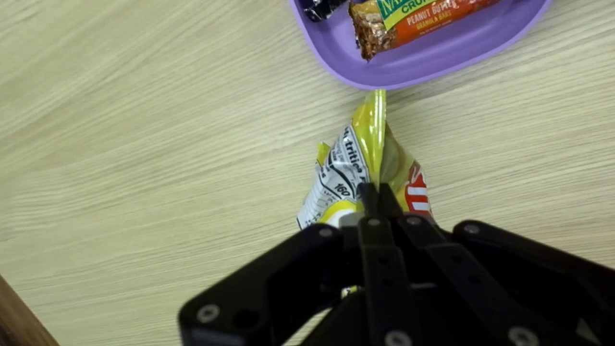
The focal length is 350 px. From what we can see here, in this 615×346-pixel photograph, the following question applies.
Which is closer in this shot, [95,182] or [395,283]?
[395,283]

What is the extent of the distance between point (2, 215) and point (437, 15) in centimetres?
67.1

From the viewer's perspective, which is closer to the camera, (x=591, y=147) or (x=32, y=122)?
(x=591, y=147)

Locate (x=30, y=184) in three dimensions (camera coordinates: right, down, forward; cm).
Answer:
(-39.9, 1.6, 50.3)

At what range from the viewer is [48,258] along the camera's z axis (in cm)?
56.1

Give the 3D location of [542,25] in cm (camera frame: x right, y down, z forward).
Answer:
(17.6, -11.2, 26.7)

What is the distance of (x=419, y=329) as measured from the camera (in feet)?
0.240

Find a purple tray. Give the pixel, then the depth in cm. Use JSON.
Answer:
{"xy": [364, 74], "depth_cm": 30.6}

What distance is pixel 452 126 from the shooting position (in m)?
0.313

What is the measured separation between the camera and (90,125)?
0.429 m

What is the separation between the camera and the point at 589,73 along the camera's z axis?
270mm

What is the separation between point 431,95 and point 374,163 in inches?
6.85

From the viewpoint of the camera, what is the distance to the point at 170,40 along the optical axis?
1.168 feet

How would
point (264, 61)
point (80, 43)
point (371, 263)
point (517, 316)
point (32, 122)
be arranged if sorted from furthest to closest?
point (32, 122) → point (80, 43) → point (264, 61) → point (371, 263) → point (517, 316)

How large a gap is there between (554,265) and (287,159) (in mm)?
290

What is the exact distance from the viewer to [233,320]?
8.6 cm

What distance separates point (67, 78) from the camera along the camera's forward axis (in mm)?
411

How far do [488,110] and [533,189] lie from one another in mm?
85

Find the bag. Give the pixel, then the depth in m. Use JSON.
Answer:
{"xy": [346, 160], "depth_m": 0.175}
